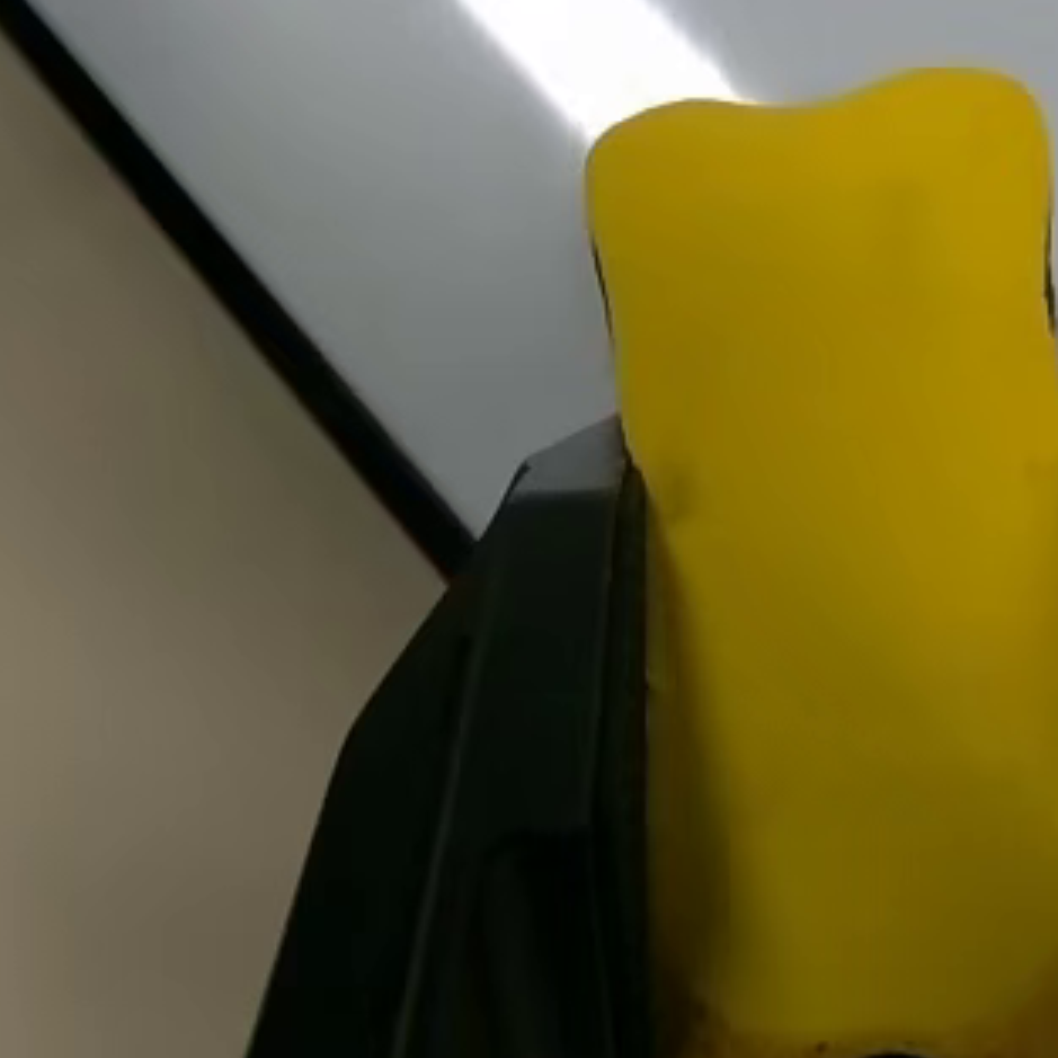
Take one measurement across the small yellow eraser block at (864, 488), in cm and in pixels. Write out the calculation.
True size ≈ 6.0 cm
Endpoints: (834, 104), (910, 1054)
Size in pixels = √((910 − 834)² + (1054 − 104)²) = 953 px
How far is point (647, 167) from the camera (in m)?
0.096
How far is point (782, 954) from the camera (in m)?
0.073
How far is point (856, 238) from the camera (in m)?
0.090
